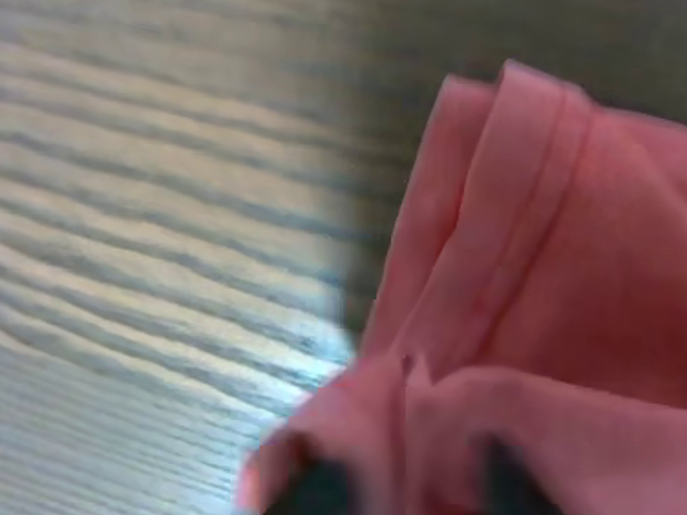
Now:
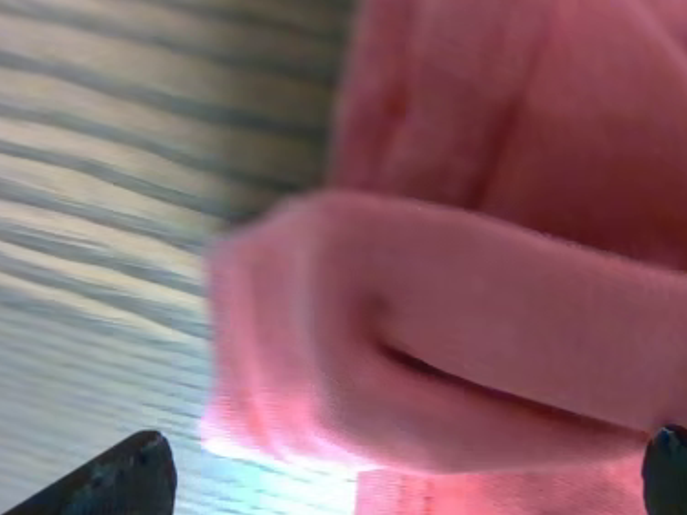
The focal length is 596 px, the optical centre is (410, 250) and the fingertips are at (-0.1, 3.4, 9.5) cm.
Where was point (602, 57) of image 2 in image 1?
[616, 204]
